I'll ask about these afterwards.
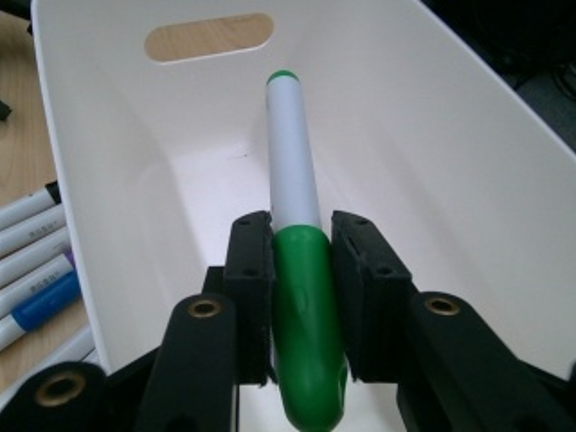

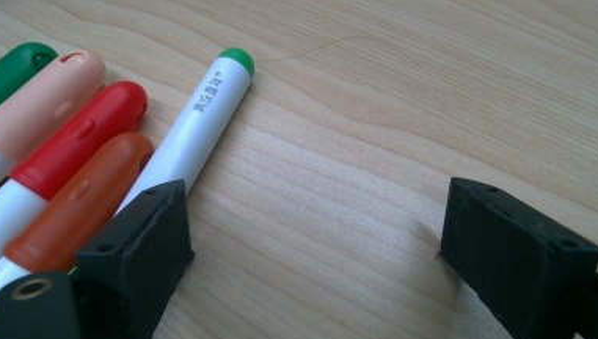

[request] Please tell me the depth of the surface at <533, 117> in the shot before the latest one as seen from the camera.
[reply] About 6.5 inches.
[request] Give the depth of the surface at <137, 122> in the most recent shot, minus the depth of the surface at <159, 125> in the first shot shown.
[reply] -6.1 inches.
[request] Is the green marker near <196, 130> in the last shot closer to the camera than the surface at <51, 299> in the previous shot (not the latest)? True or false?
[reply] True.
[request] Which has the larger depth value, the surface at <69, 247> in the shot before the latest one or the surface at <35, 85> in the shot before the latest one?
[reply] The surface at <35, 85> in the shot before the latest one.
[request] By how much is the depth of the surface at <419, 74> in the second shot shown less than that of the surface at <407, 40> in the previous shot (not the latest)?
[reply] 2.8 inches.
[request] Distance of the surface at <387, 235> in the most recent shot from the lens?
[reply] About 4.2 inches.
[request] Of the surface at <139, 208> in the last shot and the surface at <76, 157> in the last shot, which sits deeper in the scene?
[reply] The surface at <76, 157> in the last shot.
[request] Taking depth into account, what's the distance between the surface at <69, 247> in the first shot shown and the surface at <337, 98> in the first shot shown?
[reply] About 8.1 inches.
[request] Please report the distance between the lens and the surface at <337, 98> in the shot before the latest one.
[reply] About 10.8 inches.
